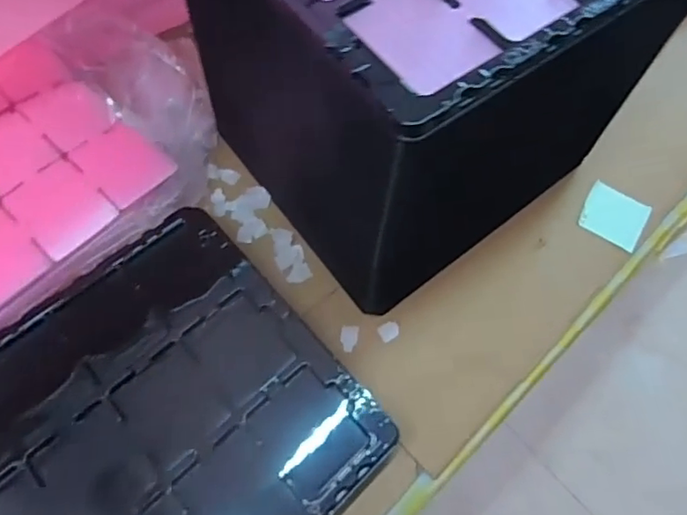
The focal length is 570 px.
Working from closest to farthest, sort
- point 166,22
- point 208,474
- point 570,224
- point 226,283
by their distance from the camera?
point 208,474 → point 226,283 → point 570,224 → point 166,22

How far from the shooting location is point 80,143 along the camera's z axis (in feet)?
2.123

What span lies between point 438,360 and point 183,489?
0.286 metres

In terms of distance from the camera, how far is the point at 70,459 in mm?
547

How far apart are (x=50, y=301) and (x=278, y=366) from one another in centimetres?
24.0

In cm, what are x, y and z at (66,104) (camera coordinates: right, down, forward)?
(-32.9, -18.4, 66.7)

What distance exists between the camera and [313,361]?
589 mm

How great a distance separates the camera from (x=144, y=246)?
62.7 centimetres

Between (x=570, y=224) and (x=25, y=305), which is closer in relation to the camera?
(x=25, y=305)

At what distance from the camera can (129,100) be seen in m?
0.716

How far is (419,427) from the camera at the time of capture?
627 mm

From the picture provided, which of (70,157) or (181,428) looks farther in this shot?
(70,157)

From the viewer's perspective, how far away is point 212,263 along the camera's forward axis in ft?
2.058

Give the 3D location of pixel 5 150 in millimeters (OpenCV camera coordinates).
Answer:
(-378, -122, 636)

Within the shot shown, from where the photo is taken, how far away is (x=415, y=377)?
2.118 feet

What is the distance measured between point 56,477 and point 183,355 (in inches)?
5.68

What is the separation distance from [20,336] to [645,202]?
733 mm

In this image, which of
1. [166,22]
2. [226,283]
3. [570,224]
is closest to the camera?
[226,283]

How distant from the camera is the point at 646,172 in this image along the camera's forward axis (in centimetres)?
73.2

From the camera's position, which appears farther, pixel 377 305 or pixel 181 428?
pixel 377 305

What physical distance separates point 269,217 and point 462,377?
0.291 metres

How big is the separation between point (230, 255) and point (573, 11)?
41.6cm

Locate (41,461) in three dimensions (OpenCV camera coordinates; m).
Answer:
(-0.269, 0.178, 0.544)
